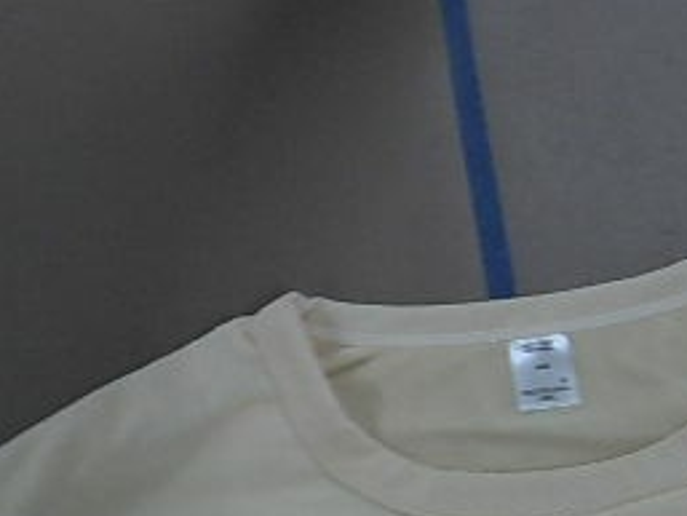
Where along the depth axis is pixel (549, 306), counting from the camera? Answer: 437 millimetres
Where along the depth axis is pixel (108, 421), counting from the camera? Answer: 423 millimetres
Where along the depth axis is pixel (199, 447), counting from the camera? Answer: 418 millimetres
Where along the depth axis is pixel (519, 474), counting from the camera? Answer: 410 millimetres
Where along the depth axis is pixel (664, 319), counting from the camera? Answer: 433 millimetres
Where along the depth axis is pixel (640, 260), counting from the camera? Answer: 445 millimetres
